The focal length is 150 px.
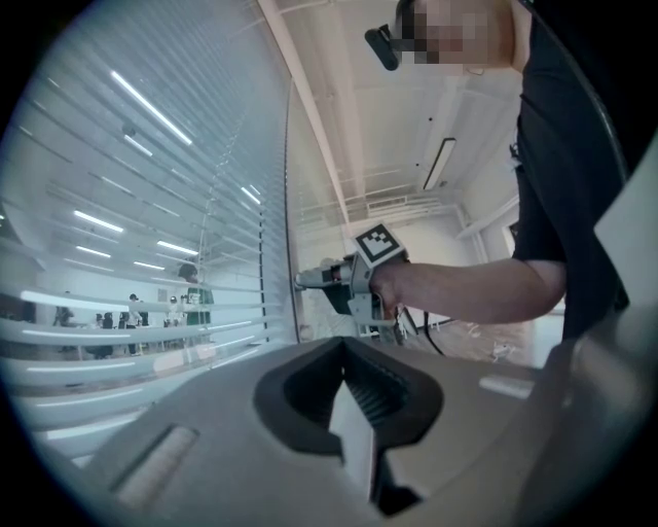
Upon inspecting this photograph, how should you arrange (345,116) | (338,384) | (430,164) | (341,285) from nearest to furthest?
1. (338,384)
2. (341,285)
3. (345,116)
4. (430,164)

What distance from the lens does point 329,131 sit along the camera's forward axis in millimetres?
2052

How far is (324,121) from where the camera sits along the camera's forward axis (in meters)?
1.893

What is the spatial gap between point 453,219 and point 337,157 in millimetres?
3051

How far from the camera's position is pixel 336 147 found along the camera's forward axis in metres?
2.341

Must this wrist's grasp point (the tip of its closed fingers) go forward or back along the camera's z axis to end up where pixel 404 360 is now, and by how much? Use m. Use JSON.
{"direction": "back", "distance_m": 0.045}

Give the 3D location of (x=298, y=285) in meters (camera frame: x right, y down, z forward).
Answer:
(-0.065, 0.048, 0.277)

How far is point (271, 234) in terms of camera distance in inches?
11.16

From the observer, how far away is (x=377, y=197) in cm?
348.7

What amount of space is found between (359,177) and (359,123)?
3.762 feet

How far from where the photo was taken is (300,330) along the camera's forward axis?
256mm

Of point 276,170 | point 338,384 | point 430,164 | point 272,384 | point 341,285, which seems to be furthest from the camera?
point 430,164

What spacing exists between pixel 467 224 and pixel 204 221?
13.963ft

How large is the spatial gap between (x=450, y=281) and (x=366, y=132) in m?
2.827

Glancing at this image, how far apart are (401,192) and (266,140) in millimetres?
3749

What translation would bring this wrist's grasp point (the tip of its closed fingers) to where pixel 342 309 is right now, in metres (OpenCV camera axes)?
(0.007, 0.038, 0.168)

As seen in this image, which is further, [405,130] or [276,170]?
[405,130]

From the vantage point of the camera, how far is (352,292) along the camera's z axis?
0.233 m

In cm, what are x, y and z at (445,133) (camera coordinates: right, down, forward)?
(190.7, -217.2, 187.8)

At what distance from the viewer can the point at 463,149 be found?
6.684 feet

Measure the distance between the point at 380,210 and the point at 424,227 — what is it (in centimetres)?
110.4

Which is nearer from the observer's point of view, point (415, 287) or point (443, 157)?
point (415, 287)

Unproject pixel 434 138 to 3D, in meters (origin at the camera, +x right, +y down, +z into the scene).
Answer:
(1.749, -2.127, 2.032)

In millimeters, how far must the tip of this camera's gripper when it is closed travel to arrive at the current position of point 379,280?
132

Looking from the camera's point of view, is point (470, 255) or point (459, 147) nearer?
point (459, 147)

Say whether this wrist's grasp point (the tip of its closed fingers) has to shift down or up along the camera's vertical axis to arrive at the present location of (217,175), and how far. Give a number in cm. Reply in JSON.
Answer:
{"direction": "up", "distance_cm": 17.4}

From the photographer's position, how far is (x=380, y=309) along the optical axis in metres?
0.220
